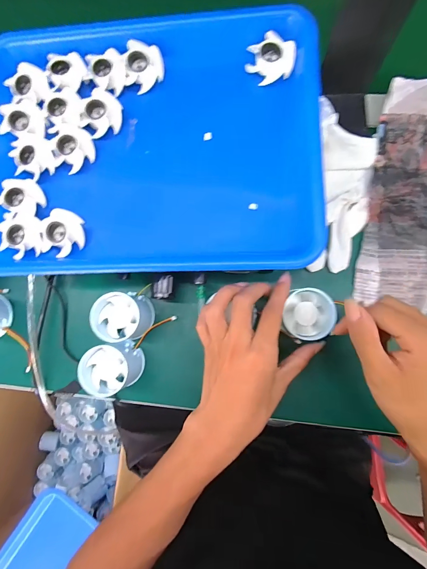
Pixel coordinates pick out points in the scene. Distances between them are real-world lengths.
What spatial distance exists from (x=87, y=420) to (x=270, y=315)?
76.2 centimetres

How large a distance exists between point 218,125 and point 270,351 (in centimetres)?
23.6

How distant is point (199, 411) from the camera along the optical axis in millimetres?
277

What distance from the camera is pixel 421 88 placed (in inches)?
12.72

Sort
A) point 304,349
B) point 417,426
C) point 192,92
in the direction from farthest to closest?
point 192,92 → point 304,349 → point 417,426

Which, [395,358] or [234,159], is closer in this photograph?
[395,358]

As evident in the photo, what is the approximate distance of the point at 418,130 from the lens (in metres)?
0.335

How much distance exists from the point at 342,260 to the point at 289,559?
0.291 metres

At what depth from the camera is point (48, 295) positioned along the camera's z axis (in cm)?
35.9

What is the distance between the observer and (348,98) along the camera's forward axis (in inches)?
13.73

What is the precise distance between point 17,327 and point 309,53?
1.448ft

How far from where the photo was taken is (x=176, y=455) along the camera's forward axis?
11.08 inches

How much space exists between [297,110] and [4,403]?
90.1 cm

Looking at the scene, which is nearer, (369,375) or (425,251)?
(369,375)

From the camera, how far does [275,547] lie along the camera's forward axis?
10.65 inches

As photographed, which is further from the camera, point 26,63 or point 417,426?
point 26,63

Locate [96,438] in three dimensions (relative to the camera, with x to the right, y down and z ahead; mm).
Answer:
(-319, 423, 815)

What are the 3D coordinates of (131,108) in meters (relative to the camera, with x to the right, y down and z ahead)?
(-0.086, -0.184, 0.311)

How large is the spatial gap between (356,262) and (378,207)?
0.066m

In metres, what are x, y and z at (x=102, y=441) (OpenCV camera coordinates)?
(-0.305, 0.433, 0.817)

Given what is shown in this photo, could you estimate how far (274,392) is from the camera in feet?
0.874

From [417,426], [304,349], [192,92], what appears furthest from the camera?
[192,92]

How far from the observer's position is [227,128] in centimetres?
31.0
